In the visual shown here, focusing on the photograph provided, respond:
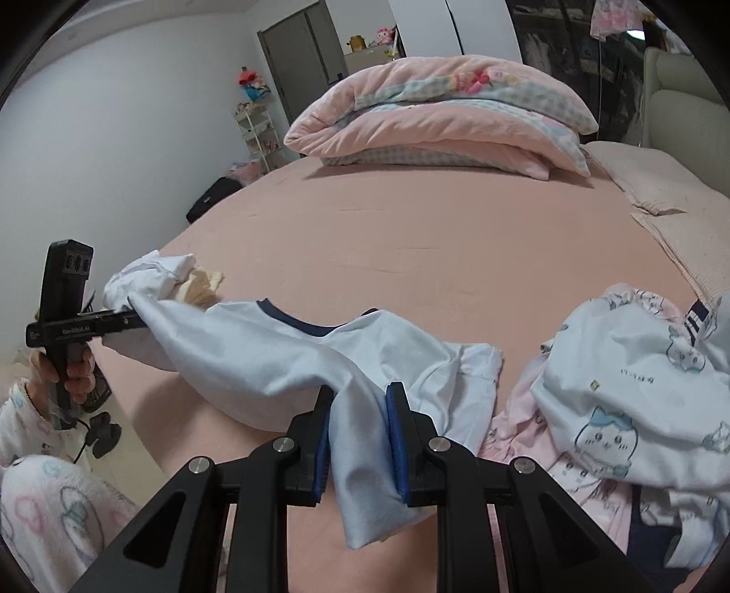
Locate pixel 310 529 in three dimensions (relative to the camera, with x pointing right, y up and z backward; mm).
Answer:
(-40, -157, -160)

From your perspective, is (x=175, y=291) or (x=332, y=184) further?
(x=332, y=184)

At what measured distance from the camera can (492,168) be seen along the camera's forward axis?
0.61 m

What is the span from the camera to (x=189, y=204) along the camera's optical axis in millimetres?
1822

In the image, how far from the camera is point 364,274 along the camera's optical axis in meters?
0.38

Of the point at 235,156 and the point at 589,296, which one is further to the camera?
the point at 235,156

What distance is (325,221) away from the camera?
1.842 ft

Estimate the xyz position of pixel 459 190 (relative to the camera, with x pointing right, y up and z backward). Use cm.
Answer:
(20.0, 27.0, -53.2)

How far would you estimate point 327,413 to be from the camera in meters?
0.09

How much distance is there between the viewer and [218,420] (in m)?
0.25

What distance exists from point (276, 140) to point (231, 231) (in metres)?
2.28

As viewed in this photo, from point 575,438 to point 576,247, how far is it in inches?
12.87

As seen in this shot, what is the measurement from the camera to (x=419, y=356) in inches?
8.03

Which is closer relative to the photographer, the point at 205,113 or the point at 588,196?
the point at 588,196

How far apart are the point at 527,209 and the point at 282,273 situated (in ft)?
1.46

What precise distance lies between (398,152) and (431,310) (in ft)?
2.17

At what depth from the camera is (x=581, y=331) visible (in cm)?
13.0

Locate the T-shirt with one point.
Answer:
(273, 361)
